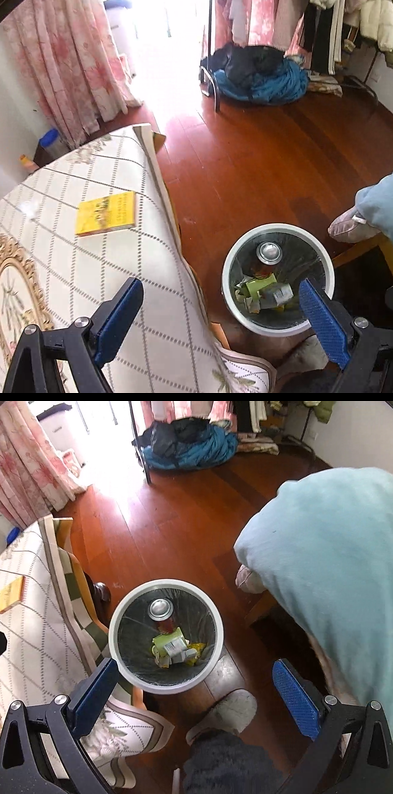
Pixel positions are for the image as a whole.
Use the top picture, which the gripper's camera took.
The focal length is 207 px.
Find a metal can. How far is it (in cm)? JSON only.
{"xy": [269, 252], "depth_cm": 45.9}
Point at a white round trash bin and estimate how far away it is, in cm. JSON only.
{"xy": [228, 261], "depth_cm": 40.9}
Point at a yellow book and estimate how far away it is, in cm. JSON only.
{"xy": [107, 213], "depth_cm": 26.3}
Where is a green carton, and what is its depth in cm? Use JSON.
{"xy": [260, 284], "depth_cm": 52.8}
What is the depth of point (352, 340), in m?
0.06
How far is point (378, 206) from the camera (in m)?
0.29
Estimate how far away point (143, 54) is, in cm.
164.6
